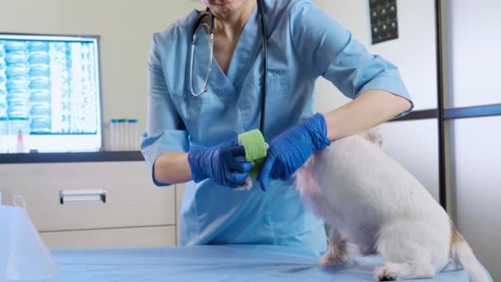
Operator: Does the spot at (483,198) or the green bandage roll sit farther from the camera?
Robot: spot at (483,198)
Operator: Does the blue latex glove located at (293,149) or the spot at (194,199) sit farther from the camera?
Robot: spot at (194,199)
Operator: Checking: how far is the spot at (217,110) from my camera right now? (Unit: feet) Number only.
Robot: 6.6
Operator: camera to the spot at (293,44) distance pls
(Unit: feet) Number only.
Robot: 6.3
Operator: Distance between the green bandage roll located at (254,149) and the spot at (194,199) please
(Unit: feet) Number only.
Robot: 1.6
